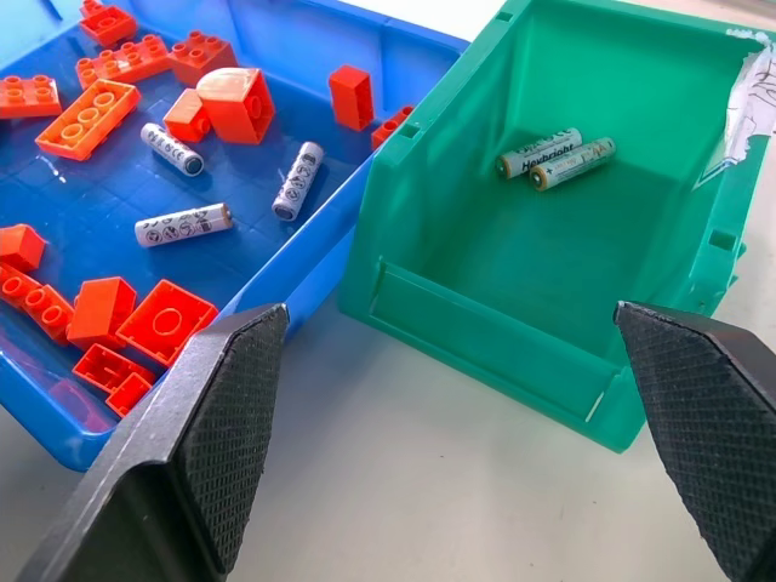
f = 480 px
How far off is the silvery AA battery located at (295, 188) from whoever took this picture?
25.5 cm.

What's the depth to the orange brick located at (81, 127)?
29.2 cm.

